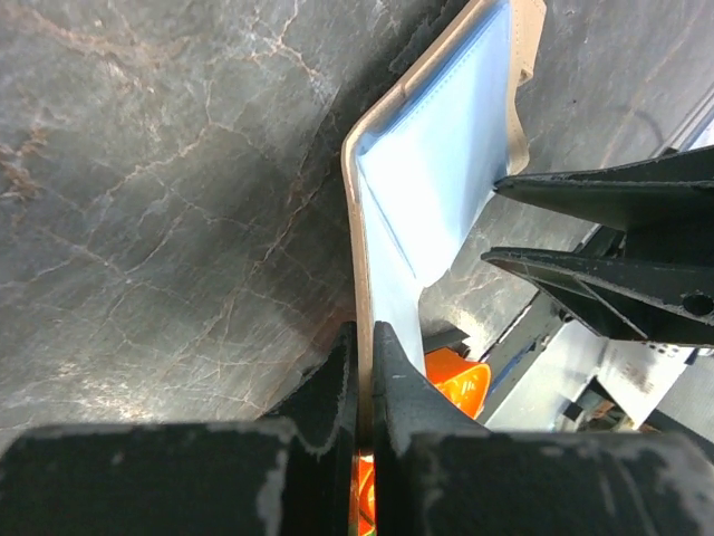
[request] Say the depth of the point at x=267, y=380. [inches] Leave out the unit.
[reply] 7
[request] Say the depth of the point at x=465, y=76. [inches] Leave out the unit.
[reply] 6
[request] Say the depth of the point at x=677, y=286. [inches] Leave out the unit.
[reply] 7
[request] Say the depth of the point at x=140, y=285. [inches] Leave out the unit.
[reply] 5
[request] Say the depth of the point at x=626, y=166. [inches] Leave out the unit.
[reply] 7
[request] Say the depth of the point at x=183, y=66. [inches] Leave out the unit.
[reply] 4
